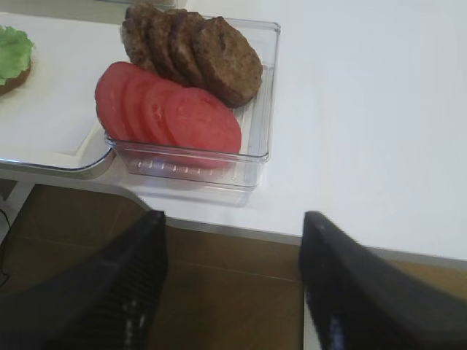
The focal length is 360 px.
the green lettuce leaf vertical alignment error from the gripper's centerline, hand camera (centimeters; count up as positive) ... +4.4
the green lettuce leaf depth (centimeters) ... 38.9
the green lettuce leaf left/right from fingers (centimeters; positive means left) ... +23.4
